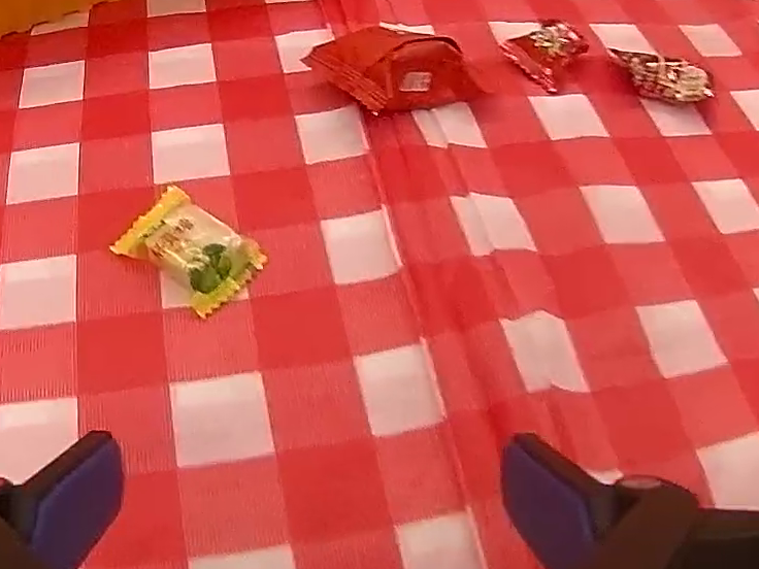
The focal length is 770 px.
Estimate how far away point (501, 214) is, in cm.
27.0
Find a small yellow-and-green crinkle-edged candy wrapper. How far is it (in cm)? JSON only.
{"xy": [192, 249], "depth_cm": 24.5}
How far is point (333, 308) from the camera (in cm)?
24.6
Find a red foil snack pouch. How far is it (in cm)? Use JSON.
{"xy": [400, 70], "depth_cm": 28.9}
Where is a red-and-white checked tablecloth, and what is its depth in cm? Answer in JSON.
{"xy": [231, 419], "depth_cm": 22.1}
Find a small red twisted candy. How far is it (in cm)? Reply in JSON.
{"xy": [545, 52], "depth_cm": 31.8}
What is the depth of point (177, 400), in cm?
22.4
